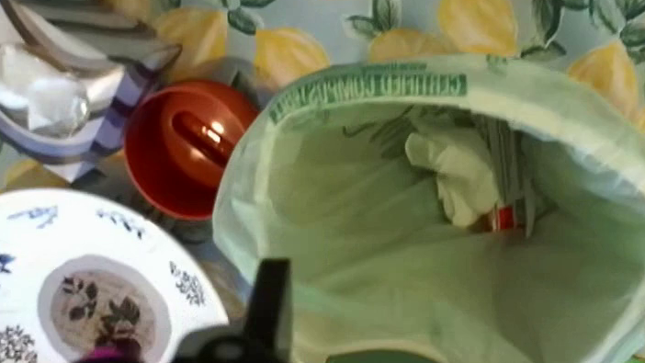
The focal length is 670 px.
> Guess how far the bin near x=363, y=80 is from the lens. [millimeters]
425
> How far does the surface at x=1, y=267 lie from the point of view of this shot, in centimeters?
74.8
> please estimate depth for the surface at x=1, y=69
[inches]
21.7
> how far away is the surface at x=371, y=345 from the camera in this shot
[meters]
0.454
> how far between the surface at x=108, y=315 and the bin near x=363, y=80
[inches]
18.8
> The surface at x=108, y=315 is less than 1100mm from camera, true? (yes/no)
Yes.
